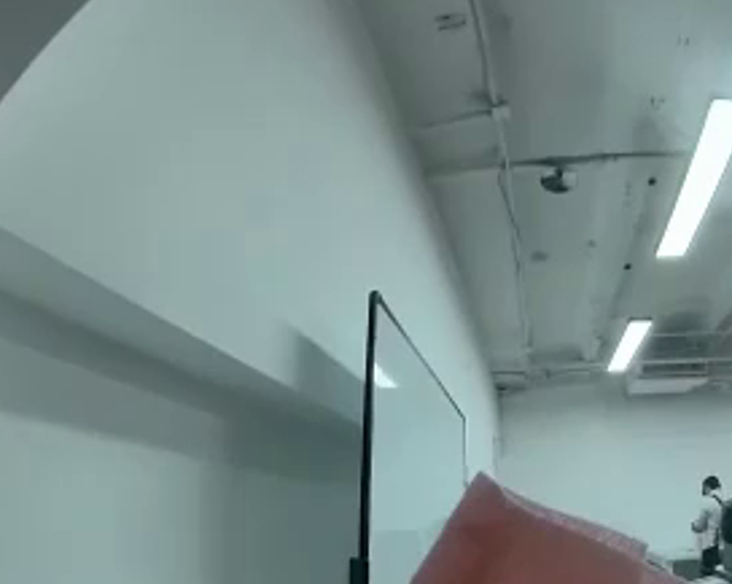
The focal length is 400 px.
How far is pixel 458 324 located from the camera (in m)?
2.88

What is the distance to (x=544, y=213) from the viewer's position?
291.1 centimetres

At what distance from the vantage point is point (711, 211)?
2585 millimetres

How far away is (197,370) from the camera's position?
71.6cm

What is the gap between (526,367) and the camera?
15.418ft

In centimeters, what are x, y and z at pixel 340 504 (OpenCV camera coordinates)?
(-9.5, 65.0, 114.4)

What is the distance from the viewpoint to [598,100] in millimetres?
2012

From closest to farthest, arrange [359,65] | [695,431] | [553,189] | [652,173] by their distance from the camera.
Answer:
[359,65], [553,189], [652,173], [695,431]

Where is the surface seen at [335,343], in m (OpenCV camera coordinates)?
(-0.078, 0.124, 1.018)

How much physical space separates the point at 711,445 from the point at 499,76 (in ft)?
16.41

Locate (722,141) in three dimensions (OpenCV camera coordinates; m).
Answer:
(1.570, -0.838, 1.538)

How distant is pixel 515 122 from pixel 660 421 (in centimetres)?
432.2

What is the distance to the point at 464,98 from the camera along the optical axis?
195.1cm

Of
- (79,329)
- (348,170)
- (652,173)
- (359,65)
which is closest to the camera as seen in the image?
(79,329)

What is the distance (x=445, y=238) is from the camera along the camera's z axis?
2816mm

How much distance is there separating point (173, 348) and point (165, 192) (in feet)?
0.76

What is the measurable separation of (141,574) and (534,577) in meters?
0.68

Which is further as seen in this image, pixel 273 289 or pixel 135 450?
pixel 273 289

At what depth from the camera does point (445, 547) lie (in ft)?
0.43

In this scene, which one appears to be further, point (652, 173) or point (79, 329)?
point (652, 173)

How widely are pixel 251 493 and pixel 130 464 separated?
31.8 cm

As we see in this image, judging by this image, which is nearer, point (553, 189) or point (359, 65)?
point (359, 65)

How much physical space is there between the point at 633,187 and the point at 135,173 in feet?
9.83
